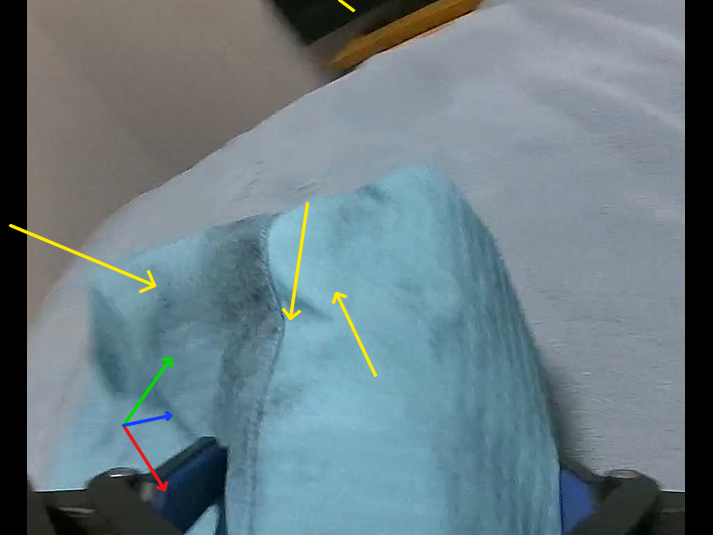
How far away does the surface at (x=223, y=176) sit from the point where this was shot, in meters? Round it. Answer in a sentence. From the viewpoint of this photo, the surface at (x=223, y=176) is 0.6 m away.
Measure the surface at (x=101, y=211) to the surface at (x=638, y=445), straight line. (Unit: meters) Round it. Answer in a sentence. The actual distance between the surface at (x=101, y=211) and the surface at (x=638, y=445) is close to 2.2 m.
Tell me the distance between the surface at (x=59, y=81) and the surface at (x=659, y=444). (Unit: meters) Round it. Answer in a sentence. The surface at (x=659, y=444) lies at a distance from the surface at (x=59, y=81) of about 2.4 m.
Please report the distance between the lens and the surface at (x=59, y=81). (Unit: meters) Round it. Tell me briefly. The depth at the surface at (x=59, y=81) is 1.9 m.
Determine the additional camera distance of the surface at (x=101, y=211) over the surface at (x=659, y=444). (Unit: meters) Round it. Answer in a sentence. The depth offset of the surface at (x=101, y=211) relative to the surface at (x=659, y=444) is 1.9 m.
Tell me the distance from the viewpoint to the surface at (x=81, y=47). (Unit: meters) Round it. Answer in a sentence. The surface at (x=81, y=47) lies at roughly 1.9 m from the camera.
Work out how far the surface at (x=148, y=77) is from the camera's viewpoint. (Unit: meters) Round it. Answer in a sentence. Relative to the camera, the surface at (x=148, y=77) sits at a depth of 1.9 m.
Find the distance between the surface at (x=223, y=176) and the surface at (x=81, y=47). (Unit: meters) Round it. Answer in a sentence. The distance of the surface at (x=223, y=176) from the surface at (x=81, y=47) is about 1.8 m.
